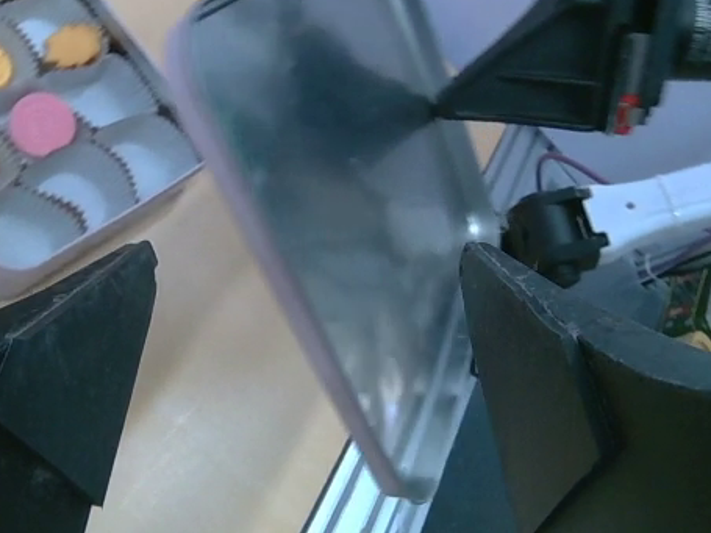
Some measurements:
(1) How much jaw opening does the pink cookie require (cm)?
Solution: 4.4 centimetres.
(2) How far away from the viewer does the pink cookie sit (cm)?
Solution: 42.0 centimetres.
